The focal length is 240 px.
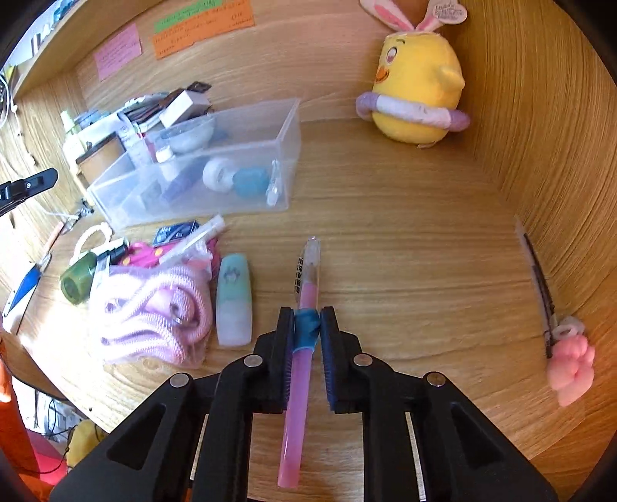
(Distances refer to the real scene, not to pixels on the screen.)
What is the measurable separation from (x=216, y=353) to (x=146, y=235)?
0.606 feet

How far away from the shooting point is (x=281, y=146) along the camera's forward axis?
172 mm

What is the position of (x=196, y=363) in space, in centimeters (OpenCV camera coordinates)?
(-7.1, 7.1, 12.8)

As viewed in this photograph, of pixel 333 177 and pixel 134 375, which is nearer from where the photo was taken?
pixel 134 375

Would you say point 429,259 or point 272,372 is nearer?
point 272,372

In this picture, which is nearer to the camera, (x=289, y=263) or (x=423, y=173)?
(x=289, y=263)

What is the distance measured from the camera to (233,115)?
0.284 m

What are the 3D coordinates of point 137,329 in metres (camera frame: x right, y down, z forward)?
(-0.113, 0.051, 0.122)

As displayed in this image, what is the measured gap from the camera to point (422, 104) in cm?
21.2

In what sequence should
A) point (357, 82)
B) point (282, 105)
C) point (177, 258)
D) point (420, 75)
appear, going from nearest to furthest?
1. point (177, 258)
2. point (420, 75)
3. point (282, 105)
4. point (357, 82)

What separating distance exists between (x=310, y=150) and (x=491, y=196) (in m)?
0.242

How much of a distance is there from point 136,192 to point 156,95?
0.802 feet

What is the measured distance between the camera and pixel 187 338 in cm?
12.7

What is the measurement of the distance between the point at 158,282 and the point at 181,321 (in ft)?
0.106

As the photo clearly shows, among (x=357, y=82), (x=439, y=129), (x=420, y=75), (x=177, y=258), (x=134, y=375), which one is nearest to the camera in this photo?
(x=134, y=375)

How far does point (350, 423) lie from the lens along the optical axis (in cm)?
10.0

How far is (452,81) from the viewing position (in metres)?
0.163

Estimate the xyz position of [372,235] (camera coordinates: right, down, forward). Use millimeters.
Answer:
(52, -12, 189)

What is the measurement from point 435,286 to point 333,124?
0.339 meters

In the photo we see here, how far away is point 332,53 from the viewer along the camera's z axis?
29.9cm

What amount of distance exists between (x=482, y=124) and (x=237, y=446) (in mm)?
369

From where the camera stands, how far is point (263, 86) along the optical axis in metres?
0.351

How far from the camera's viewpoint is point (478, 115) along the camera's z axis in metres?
0.218
